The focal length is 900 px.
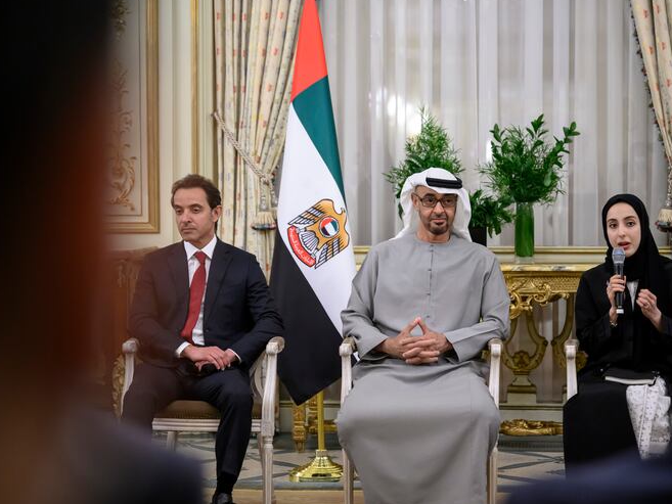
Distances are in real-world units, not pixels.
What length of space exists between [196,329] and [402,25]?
2.93m

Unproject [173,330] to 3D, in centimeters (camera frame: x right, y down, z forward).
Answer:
(-81, 39, 451)

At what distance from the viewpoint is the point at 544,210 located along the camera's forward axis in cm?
623

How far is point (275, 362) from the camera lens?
4290 millimetres

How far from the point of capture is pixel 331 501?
4.70 meters

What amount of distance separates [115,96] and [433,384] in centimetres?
403

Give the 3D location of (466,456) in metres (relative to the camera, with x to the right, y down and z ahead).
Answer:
(0.58, 0.90, 3.96)

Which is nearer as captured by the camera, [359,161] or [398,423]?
[398,423]

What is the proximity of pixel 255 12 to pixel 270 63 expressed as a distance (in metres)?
0.38

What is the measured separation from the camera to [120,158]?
39 cm

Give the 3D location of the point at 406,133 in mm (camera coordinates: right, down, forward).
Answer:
(498, -837, 6325)

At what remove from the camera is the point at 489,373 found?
4.48m

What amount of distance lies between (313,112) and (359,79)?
131cm

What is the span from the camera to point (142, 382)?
14.2 ft

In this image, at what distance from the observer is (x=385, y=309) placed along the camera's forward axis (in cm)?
459

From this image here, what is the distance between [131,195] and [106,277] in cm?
622

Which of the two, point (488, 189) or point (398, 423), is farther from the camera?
point (488, 189)

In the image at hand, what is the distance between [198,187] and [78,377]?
4.37 metres

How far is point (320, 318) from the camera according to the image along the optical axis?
5038mm

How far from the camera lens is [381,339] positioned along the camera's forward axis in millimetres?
4376

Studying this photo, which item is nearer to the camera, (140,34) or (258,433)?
(258,433)
